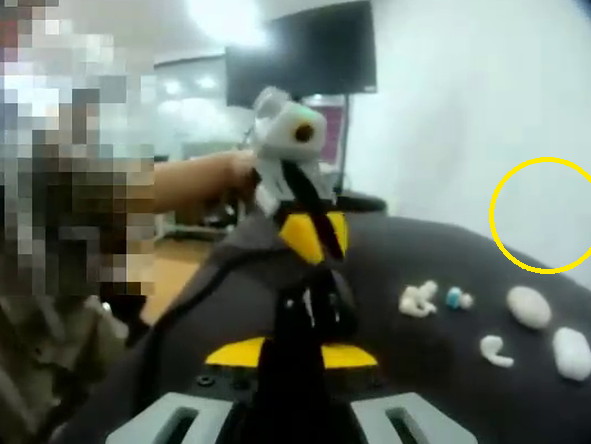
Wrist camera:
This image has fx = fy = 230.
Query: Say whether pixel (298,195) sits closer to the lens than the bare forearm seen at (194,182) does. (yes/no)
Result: yes
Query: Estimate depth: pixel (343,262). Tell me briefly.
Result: Looks like 278 mm.
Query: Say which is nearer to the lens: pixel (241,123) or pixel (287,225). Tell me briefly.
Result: Pixel (287,225) is nearer.
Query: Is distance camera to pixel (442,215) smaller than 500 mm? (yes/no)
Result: no
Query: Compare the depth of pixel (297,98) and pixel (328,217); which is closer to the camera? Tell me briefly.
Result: Pixel (328,217) is closer.
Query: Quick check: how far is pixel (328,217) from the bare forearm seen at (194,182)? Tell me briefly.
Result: Just about 182 mm.
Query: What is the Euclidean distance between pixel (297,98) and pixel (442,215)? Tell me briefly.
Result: Looks like 698 mm.
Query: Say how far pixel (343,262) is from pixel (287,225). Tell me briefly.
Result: Roughly 101 mm.
